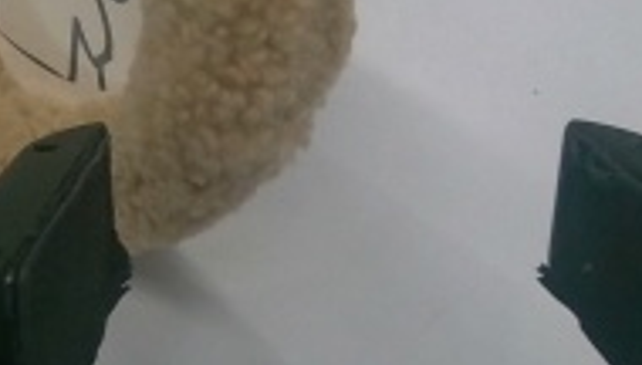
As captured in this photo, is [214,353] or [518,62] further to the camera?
[518,62]

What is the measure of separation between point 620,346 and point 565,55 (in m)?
0.166

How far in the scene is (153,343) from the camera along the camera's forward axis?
159 millimetres

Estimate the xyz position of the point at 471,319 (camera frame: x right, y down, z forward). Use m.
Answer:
(0.035, 0.032, 0.181)

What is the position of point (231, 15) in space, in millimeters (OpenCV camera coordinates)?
(-13, -24, 102)

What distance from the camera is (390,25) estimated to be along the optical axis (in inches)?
8.94

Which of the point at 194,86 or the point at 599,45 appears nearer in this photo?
the point at 194,86

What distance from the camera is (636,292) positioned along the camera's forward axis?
85mm

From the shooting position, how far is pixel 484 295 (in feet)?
0.607

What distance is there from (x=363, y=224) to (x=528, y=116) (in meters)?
0.067

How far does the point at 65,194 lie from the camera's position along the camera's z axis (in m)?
0.079

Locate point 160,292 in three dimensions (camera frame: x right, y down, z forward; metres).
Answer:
(-0.036, 0.024, 0.165)

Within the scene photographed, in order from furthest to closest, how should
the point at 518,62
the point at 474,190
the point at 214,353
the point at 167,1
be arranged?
the point at 518,62, the point at 474,190, the point at 214,353, the point at 167,1

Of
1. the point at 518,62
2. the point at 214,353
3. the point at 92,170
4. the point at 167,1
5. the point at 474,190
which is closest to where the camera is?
the point at 92,170

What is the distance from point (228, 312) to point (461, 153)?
0.081 m

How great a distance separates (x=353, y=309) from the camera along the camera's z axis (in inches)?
6.88

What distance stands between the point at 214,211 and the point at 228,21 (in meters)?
0.030

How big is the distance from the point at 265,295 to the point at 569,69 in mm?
127

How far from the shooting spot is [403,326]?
0.576 feet

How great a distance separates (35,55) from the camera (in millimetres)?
153

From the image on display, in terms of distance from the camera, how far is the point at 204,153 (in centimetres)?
11.6

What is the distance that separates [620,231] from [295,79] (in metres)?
0.049

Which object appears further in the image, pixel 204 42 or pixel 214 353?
pixel 214 353
